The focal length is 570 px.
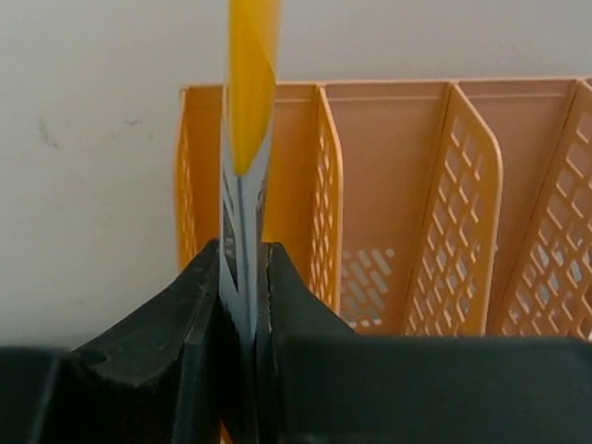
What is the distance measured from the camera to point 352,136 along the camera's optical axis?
335mm

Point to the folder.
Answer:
[255,26]

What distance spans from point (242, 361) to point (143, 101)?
329 millimetres

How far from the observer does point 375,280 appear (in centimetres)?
41.1

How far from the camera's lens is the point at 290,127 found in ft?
1.053

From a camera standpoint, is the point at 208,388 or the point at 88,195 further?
the point at 88,195

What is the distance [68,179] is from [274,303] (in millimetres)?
371

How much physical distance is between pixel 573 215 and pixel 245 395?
31.0cm

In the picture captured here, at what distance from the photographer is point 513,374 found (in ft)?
0.112

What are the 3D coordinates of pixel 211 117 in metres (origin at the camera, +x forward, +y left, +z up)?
(0.313, 0.048, 0.059)

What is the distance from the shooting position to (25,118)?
0.389m

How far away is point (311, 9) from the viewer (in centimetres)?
38.1

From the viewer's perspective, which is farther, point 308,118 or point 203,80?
point 203,80

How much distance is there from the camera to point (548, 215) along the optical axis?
1.244 feet

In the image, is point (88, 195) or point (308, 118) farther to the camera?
point (88, 195)

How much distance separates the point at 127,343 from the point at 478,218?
25.8 cm

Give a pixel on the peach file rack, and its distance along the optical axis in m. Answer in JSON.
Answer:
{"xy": [450, 215], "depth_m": 0.339}

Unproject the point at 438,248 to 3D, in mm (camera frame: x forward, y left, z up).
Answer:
(358, -89, -16)

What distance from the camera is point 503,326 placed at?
0.446 metres
